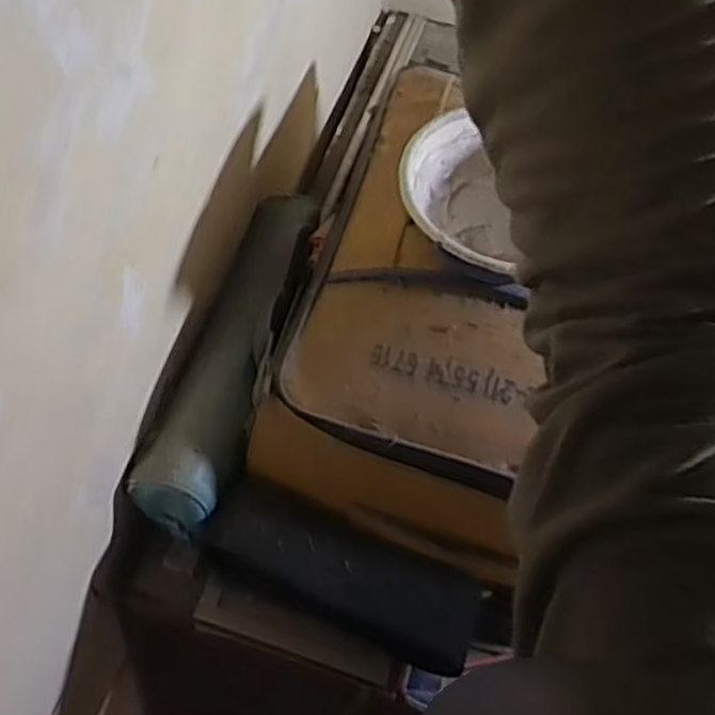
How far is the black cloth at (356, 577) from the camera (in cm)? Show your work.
Opposite edges: (215, 507), (473, 636)
Actual size: about 27.0 cm
Apparent size = sqrt((473 - 215)^2 + (636 - 507)^2) = 288 px
Focal length: about 770 px
Depth = focal length * actual size / apparent size = 770 * 27.0 / 288 = 72.2 cm
